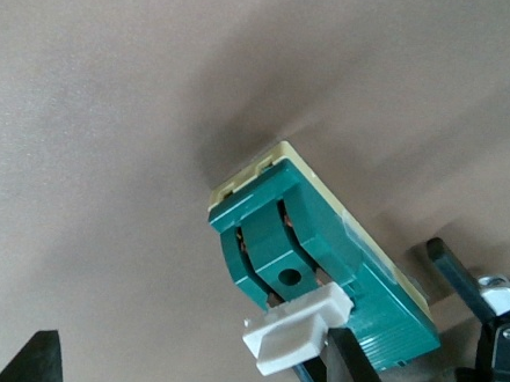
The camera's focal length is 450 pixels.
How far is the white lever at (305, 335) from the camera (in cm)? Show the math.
Real size ≈ 2.2 cm
Opposite edges: (288, 302), (316, 357)
Size in pixels = sqrt((316 - 288)^2 + (357 - 302)^2) = 62 px
Depth = focal length * real size / size in pixels = 450 * 2.2 / 62 = 16.0 cm
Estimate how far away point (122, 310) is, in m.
0.249
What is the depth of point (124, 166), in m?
0.206
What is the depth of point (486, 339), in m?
0.197
